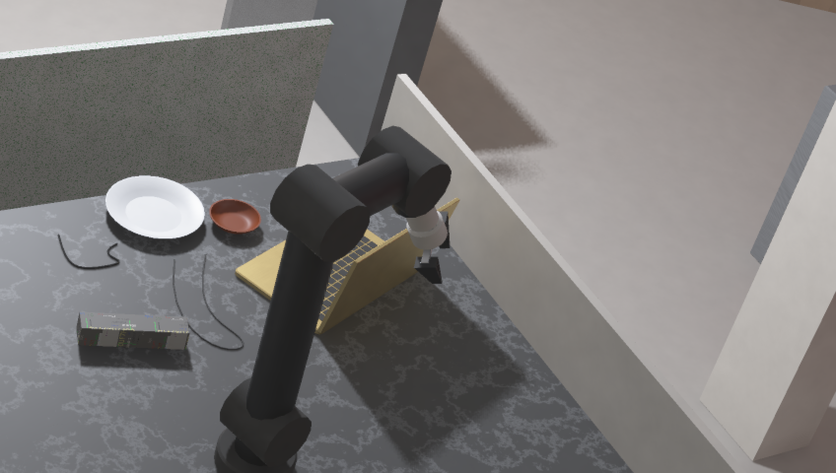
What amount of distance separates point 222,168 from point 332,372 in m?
0.911

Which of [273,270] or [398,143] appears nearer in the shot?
[398,143]

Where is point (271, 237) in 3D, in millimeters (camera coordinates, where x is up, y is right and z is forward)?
(-3, -279, 3803)

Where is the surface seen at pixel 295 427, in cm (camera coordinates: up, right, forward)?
(-30.8, -19.8, 322.4)

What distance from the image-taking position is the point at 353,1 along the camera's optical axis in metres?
5.628

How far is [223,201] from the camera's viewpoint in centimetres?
382.1

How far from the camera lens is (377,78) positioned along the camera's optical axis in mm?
5582

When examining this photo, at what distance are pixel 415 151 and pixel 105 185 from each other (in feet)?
3.953

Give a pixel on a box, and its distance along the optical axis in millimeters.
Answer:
[132, 330], 3443 millimeters

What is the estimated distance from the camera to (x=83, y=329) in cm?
341.8

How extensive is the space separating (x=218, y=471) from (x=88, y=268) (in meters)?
0.526

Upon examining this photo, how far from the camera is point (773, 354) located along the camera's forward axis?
4983 millimetres

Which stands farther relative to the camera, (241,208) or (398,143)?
(241,208)

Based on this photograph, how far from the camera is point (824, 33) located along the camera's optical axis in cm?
701.1

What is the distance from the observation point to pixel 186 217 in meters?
3.775

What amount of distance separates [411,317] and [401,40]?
6.231 feet

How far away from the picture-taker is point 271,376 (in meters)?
3.151

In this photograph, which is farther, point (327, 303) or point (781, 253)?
point (781, 253)
